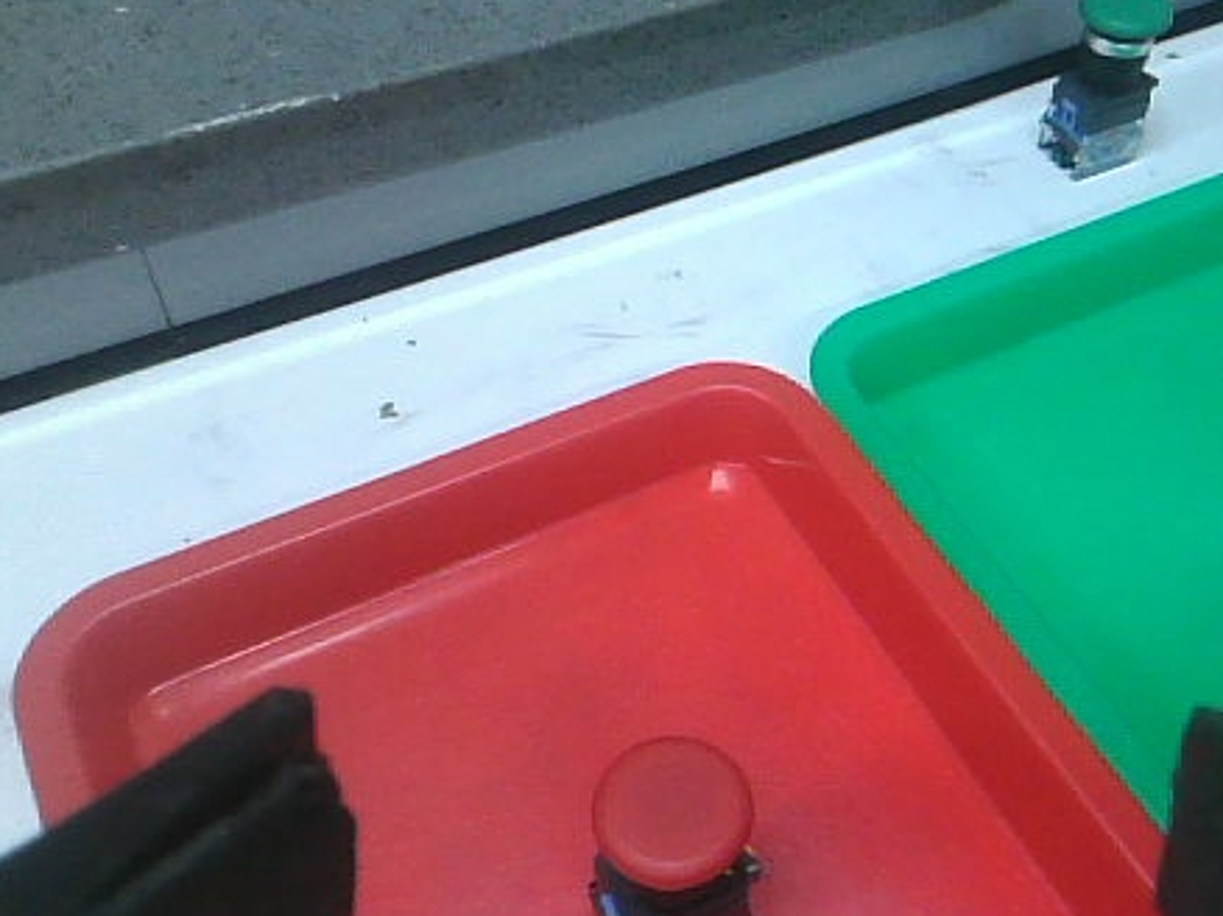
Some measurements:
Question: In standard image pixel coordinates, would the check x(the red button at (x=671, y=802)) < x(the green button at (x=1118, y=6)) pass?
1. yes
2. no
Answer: 1.

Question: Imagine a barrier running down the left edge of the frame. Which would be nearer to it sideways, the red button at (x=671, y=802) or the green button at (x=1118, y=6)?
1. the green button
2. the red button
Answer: 2.

